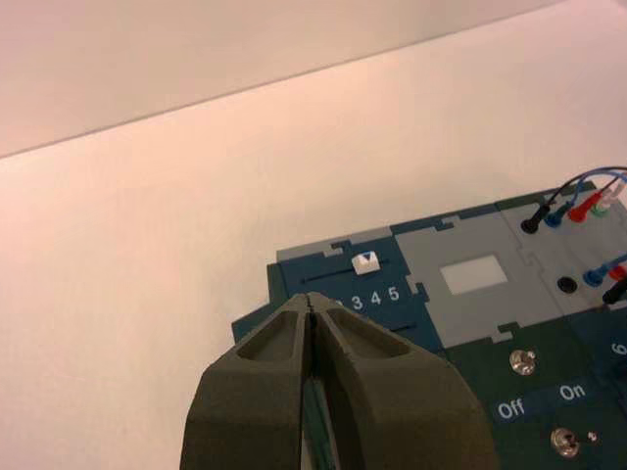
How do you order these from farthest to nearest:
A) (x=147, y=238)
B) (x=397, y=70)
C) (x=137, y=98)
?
(x=397, y=70) → (x=137, y=98) → (x=147, y=238)

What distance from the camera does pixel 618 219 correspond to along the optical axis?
1.256 ft

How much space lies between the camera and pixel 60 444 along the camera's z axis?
341 millimetres

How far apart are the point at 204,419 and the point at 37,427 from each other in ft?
1.246

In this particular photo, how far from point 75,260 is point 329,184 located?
291 mm

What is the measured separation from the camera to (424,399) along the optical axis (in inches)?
2.92

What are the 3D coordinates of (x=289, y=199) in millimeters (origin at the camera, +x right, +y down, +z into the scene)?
(-28, -41, 485)

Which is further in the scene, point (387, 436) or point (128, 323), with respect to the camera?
point (128, 323)

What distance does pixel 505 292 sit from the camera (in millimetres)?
343

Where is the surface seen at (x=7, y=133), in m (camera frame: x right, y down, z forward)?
(-0.354, -0.118, 0.462)

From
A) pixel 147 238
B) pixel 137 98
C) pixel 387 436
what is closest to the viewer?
pixel 387 436

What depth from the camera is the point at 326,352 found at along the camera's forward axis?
0.364 ft

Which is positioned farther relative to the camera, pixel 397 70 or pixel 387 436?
pixel 397 70

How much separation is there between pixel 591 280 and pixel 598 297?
0.045 feet

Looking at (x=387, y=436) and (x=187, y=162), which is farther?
(x=187, y=162)

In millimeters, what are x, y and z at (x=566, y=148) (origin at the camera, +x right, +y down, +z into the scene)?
(308, -106, 541)

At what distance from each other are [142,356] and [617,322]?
0.393m

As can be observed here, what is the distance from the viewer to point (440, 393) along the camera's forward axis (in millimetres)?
76

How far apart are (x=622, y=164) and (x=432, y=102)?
0.764 ft

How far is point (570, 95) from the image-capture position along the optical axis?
0.592 meters

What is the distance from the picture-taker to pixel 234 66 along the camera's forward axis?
52.4 centimetres

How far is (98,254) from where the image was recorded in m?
0.436

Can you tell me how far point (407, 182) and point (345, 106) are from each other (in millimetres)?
141
